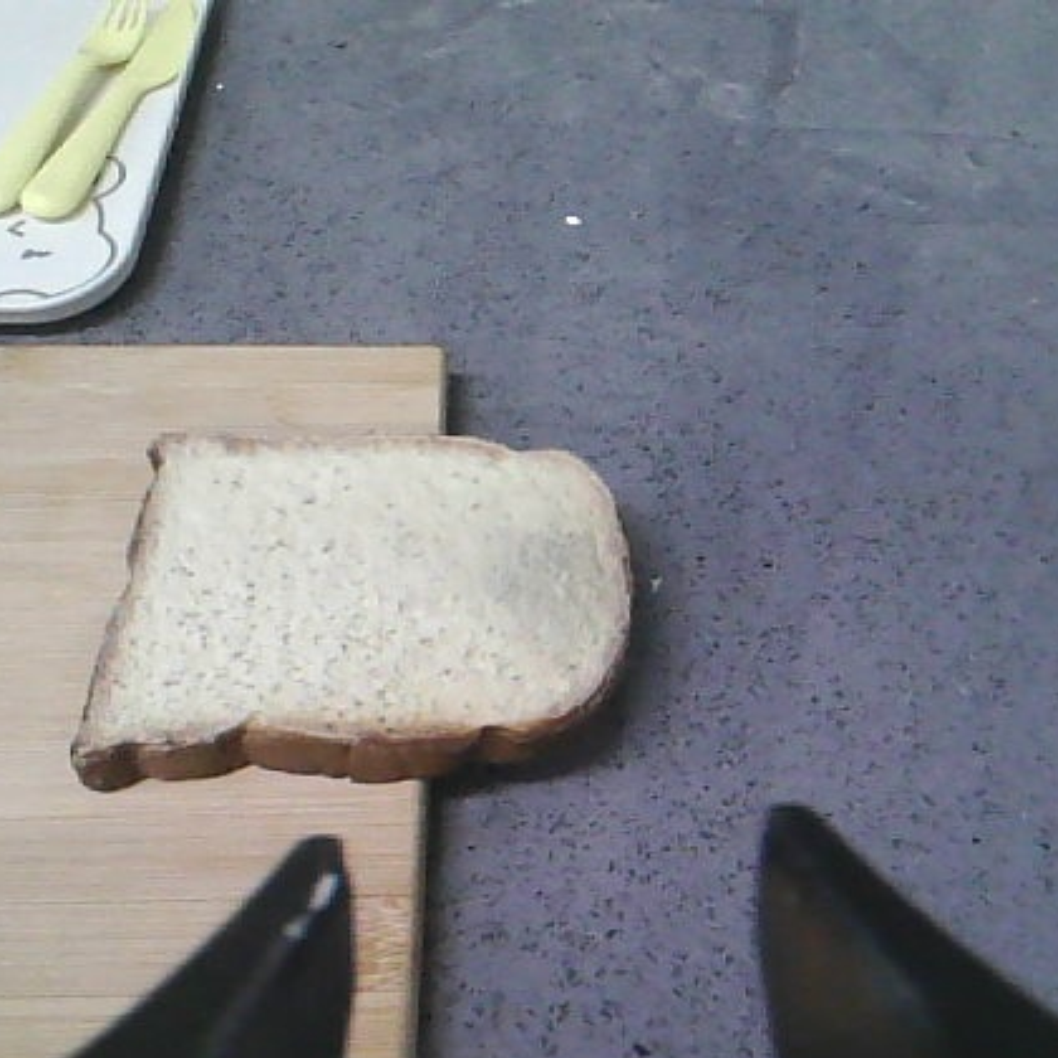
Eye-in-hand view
How wide must the gripper open to fit around the bread at (x=351, y=605)? Tell me briefly.
Answer: Approximately 14 centimetres.
